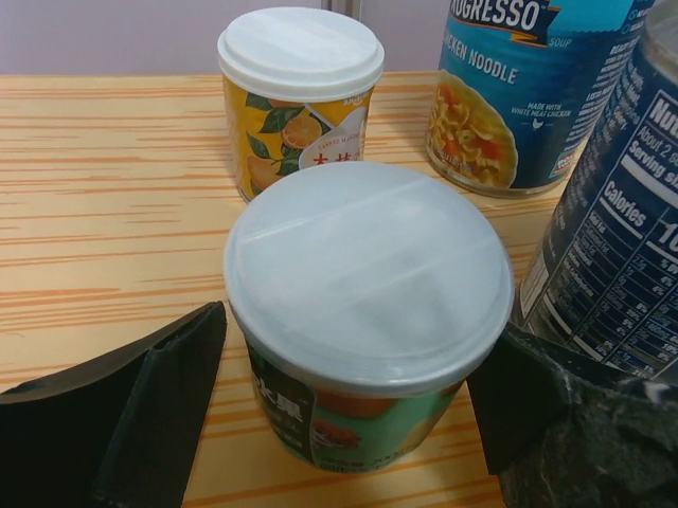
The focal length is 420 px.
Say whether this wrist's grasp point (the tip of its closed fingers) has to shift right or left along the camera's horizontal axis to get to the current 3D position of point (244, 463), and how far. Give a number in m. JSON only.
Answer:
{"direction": "left", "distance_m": 0.030}

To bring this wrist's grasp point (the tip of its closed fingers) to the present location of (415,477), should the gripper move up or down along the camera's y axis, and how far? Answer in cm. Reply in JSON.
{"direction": "down", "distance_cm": 4.9}

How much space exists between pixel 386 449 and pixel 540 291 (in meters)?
0.073

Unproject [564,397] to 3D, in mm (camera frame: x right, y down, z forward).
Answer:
(41, 26, 77)

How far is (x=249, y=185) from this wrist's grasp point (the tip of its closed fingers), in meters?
0.080

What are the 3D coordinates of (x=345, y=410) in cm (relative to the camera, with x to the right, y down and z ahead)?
(0.1, 3.1, 8.5)

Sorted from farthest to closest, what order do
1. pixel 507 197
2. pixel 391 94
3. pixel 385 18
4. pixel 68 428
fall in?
pixel 385 18, pixel 391 94, pixel 507 197, pixel 68 428

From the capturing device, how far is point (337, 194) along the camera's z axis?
0.343ft

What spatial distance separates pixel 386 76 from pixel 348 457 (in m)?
0.256

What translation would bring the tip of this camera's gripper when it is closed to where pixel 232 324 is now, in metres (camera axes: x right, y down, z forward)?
(-0.041, 0.006, 0.008)

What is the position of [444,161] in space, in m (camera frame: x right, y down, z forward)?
(0.055, -0.053, 0.226)

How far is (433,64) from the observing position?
398 mm

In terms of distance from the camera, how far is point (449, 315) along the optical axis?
83 mm

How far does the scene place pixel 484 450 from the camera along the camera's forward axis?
0.121 m

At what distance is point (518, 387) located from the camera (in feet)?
0.319

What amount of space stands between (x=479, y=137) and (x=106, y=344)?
18.4 cm

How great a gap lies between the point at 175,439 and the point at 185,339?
0.083ft

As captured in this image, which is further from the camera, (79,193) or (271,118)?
(79,193)

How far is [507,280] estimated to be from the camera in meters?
0.091

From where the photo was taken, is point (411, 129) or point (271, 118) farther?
point (411, 129)

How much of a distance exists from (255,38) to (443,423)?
0.519ft

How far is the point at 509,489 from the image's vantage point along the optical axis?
0.103 metres

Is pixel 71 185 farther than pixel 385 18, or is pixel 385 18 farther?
pixel 385 18

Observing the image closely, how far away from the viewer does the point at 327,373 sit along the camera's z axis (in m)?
0.076

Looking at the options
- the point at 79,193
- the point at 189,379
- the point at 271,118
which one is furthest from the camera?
the point at 79,193

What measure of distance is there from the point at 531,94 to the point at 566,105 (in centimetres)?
1.7

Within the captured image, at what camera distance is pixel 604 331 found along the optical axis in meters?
0.114
